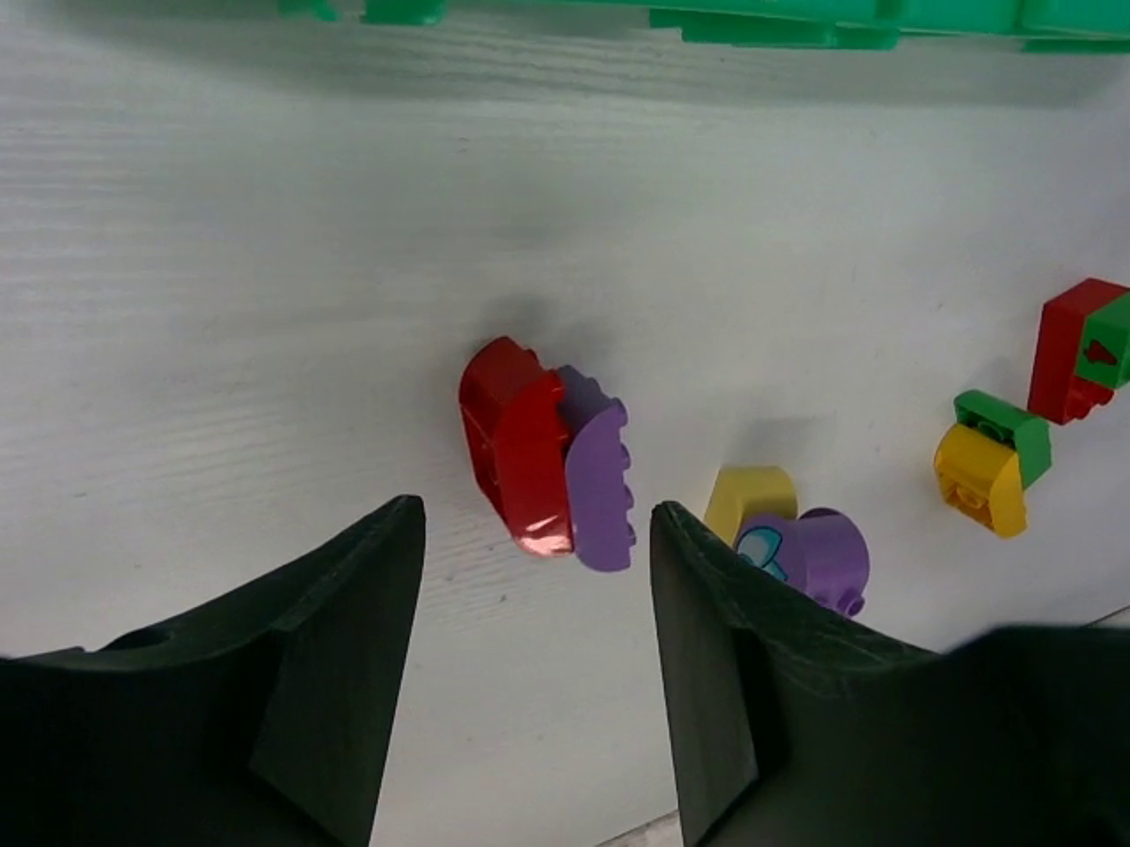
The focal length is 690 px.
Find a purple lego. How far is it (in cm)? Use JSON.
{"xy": [601, 468], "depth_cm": 20.4}
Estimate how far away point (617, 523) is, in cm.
21.7
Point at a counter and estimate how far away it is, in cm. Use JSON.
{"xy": [249, 267], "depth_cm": 16.7}
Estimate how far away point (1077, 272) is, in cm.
31.6
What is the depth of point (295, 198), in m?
0.165
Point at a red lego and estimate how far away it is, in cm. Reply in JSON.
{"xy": [509, 438], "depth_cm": 18.5}
